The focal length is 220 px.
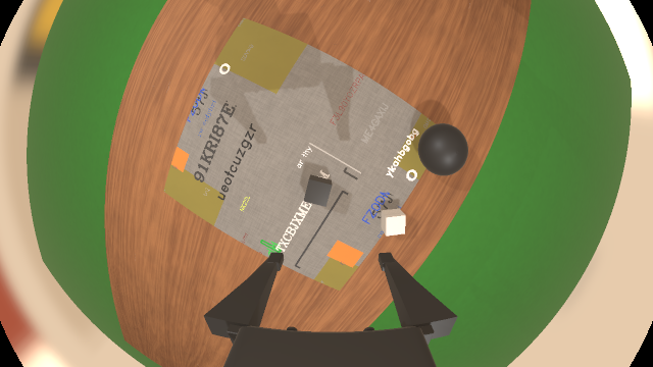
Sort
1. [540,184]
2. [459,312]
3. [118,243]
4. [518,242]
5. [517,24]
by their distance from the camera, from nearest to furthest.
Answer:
[517,24] < [118,243] < [540,184] < [518,242] < [459,312]

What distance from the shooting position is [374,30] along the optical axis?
246mm

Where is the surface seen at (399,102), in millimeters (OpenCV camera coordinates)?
(97, -108, 269)

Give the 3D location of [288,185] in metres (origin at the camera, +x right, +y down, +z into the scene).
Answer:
(-0.052, 0.002, 0.294)

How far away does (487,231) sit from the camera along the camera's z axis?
4.132 ft

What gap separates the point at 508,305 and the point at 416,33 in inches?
102.72

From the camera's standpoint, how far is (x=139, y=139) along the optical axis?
27.6cm

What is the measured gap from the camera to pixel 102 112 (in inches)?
40.53

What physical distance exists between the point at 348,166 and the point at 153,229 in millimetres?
365

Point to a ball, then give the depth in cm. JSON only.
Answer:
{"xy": [443, 149], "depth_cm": 22.2}

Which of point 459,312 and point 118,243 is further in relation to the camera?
point 459,312

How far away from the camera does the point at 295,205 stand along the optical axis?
0.987ft

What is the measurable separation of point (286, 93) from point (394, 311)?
5.427 ft

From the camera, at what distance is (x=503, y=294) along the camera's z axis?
1428 mm

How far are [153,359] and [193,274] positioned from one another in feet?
2.084

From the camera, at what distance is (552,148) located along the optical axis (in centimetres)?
111.4

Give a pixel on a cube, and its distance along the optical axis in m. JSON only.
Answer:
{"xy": [317, 191], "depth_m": 0.266}

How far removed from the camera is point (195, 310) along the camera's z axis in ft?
1.172

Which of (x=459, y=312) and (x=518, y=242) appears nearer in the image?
(x=518, y=242)
